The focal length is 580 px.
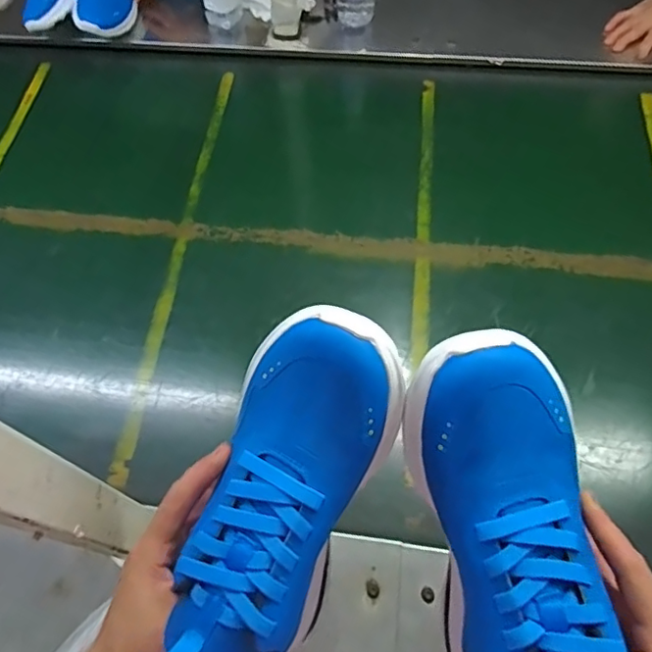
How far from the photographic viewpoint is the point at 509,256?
32.51 inches

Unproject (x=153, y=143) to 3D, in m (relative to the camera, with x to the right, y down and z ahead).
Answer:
(-0.329, -0.349, 1.067)

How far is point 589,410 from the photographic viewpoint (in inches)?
28.84

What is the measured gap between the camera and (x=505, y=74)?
3.240 feet

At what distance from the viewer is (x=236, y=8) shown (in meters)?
1.04

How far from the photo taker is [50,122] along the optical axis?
3.322 feet

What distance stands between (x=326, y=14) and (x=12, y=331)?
2.604 feet

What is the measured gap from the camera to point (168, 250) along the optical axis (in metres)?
0.85

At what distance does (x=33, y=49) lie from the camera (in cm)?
107.2

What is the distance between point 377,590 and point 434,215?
512 mm

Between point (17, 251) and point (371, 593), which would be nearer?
point (371, 593)

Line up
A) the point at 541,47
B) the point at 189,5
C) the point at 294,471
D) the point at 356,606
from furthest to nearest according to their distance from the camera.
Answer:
1. the point at 189,5
2. the point at 541,47
3. the point at 356,606
4. the point at 294,471

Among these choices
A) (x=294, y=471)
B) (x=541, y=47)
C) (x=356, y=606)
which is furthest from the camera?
(x=541, y=47)

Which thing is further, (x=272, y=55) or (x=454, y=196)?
(x=272, y=55)

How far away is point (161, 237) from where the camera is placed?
33.88 inches

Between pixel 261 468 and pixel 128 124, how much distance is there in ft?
3.09

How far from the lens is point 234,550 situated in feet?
1.01

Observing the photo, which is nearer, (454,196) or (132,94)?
(454,196)

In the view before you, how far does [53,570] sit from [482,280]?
0.63 meters

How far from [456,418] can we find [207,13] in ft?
3.28

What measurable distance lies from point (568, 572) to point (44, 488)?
0.927 feet

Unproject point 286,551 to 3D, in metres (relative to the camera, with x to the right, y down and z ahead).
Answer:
(-0.021, 0.116, 0.304)

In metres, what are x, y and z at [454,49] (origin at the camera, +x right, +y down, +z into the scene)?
(0.224, -0.485, 0.991)
